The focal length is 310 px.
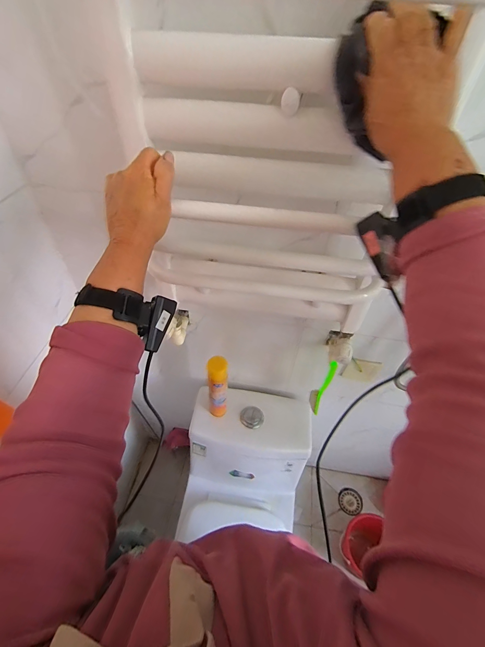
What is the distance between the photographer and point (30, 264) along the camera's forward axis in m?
0.59

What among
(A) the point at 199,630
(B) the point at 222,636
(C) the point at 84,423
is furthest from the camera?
(C) the point at 84,423

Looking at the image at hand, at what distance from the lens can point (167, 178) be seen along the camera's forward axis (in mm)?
354

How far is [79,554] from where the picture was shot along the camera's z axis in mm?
222

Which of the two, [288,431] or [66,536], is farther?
[288,431]

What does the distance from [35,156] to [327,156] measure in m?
0.49

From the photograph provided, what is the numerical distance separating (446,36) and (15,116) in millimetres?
584

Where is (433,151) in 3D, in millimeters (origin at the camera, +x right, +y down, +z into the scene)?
(164, -148, 266)

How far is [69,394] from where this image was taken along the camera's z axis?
276mm

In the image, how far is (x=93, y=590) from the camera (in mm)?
221

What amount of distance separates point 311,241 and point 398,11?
0.34 metres

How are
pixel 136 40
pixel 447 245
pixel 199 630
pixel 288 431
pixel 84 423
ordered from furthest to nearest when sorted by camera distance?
pixel 288 431 > pixel 136 40 > pixel 84 423 > pixel 447 245 > pixel 199 630

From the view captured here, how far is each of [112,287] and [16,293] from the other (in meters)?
0.39

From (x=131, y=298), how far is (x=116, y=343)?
0.06 meters

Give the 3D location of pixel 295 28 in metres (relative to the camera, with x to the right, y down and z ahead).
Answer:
(0.066, -0.368, 0.387)

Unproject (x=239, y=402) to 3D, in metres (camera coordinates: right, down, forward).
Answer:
(-0.010, 0.237, 0.930)

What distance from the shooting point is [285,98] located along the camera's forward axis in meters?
0.37

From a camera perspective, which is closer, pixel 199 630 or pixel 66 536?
pixel 199 630

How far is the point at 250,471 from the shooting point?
3.100 ft

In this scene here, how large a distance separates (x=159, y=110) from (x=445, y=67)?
1.093 ft

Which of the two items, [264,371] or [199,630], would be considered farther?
[264,371]

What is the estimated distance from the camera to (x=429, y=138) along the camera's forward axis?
0.892ft

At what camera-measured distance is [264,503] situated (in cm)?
98.4
